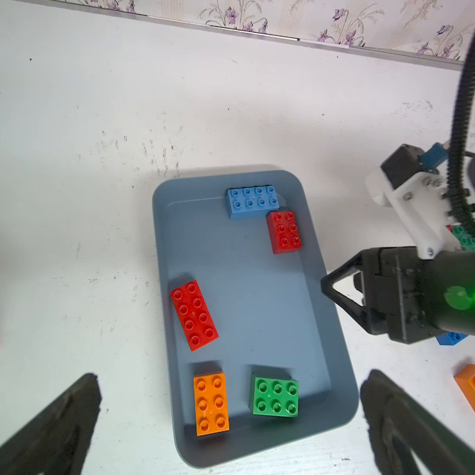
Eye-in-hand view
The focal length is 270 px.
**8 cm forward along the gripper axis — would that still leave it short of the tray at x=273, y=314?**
Yep

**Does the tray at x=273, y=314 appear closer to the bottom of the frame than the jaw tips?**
Nope.

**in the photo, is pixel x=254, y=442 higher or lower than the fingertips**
Pixel x=254, y=442 is lower in the photo.

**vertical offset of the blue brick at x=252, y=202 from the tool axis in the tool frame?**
Move 3.2 cm down.

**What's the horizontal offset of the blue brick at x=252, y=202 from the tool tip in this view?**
2.4 cm right or so.

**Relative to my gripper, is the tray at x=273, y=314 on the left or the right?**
Easy: right.

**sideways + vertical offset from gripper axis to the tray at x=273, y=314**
It's 4.8 cm right and 13.9 cm down in the gripper's frame.

